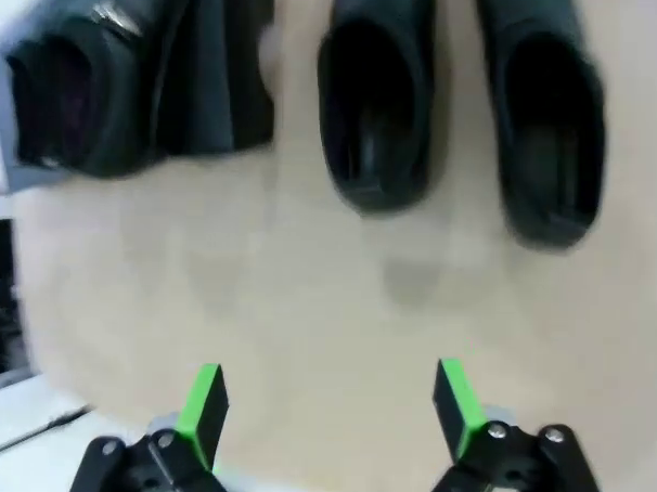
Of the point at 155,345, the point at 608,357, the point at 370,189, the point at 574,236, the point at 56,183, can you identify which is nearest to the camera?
the point at 574,236

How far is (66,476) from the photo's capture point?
0.640 m

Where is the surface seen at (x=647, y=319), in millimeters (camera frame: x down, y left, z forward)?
(58, -263, 244)

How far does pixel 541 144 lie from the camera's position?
0.203m

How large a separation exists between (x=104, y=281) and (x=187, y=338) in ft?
0.503

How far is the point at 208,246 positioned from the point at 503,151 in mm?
289

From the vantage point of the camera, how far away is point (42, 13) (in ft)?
0.780

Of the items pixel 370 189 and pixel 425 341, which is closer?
pixel 370 189

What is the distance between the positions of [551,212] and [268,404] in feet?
1.043

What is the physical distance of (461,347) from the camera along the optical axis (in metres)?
0.306

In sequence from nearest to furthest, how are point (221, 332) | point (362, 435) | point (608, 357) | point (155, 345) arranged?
point (608, 357)
point (362, 435)
point (221, 332)
point (155, 345)

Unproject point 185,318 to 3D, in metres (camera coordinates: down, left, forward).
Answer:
(0.078, 0.155, 0.406)

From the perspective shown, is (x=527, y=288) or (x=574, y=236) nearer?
(x=574, y=236)

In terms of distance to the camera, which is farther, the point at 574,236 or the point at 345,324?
the point at 345,324

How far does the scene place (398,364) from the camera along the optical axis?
0.326m

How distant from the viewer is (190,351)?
0.409 meters

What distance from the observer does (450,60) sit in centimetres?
28.5

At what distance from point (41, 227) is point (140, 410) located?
327 millimetres

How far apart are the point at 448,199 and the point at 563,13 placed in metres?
0.168

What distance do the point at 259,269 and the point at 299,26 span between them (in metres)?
0.232

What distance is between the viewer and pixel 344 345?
13.49 inches

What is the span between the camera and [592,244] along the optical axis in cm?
26.0

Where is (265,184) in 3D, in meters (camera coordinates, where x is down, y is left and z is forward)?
(-0.056, 0.058, 0.357)
